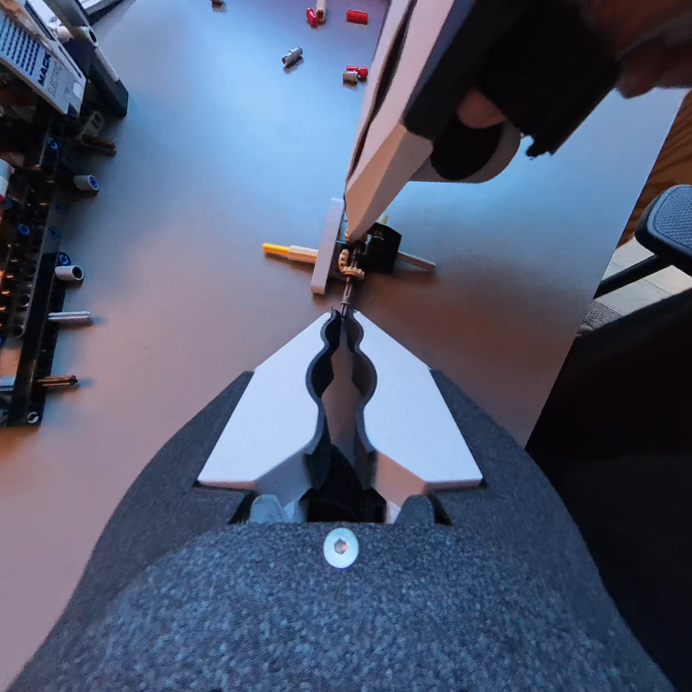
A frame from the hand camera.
Weighing the point at (8, 602) against the point at (142, 97) for camera distance, the nearer is the point at (8, 602).
As the crow flies, the point at (658, 76) to the point at (383, 452) is 16.2 centimeters.
The camera sees the point at (658, 76) at a depth of 10.3 centimeters.
Measured from the camera, the point at (532, 508) is 5.9 centimeters away.
The point at (383, 452) appears at a camera distance of 7.0 centimeters.
From where the picture was taken, the point at (47, 283) is about 14.4 centimeters away.
The real-world distance between the point at (142, 97) and the point at (8, 602) is approximately 27.2 centimeters.
